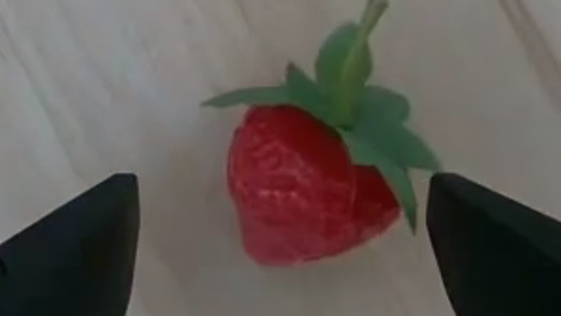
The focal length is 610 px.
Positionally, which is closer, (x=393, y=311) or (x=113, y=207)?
(x=113, y=207)

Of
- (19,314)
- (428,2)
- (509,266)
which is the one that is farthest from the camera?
(428,2)

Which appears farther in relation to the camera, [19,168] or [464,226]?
[19,168]

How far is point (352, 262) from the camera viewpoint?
122mm

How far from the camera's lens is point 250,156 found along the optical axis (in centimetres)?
9.9

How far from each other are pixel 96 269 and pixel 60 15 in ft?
0.202

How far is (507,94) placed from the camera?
0.121 m

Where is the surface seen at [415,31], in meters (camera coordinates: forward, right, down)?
(0.120, 0.026, -0.025)

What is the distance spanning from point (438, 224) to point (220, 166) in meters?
0.042

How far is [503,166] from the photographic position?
4.78 inches

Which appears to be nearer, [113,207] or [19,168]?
[113,207]

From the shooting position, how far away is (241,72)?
0.396ft

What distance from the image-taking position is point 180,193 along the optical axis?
12.2 centimetres

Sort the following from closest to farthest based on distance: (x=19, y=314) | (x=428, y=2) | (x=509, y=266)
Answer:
1. (x=19, y=314)
2. (x=509, y=266)
3. (x=428, y=2)

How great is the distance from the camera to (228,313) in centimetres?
12.3

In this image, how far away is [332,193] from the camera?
9.7cm

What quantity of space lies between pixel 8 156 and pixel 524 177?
103 mm

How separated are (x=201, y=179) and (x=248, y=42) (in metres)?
0.029

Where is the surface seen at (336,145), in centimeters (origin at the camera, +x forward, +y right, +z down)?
(9.9, 0.9, -0.2)

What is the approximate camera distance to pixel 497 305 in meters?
0.089

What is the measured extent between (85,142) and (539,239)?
0.275ft

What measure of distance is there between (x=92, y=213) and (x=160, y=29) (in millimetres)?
48

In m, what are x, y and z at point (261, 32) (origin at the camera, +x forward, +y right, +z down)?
(0.120, -0.004, -0.025)
